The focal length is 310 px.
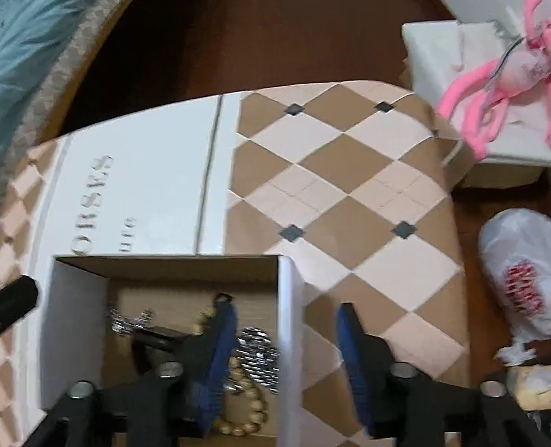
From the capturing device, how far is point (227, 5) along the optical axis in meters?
1.163

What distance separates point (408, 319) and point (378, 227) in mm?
71

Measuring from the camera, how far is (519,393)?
0.399m

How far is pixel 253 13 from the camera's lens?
1.093m

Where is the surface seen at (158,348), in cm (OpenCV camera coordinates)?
(-7.9, 8.3, 18.6)

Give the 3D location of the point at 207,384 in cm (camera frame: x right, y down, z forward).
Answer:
(-1.9, 4.3, 7.4)

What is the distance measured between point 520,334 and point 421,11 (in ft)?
3.976

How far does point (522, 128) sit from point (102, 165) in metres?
0.751

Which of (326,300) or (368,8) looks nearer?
(326,300)

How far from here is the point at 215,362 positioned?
0.274ft

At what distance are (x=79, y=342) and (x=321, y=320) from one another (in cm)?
19.2

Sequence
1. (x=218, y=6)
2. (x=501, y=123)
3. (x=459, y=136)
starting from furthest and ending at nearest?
(x=218, y=6)
(x=501, y=123)
(x=459, y=136)

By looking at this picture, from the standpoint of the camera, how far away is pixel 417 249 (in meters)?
0.208

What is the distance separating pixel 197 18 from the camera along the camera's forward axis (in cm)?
116.5

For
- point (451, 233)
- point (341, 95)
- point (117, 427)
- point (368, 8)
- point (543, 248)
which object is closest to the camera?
point (117, 427)

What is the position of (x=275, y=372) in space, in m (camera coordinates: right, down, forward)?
(-0.001, 0.101, 0.193)

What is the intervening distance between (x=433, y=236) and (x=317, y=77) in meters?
0.815

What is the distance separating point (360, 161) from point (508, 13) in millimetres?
744

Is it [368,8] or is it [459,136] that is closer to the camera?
[459,136]

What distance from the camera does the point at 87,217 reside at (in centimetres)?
28.2

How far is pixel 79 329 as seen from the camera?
0.202 metres

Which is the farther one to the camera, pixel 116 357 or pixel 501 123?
pixel 501 123

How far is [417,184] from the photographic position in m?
0.225
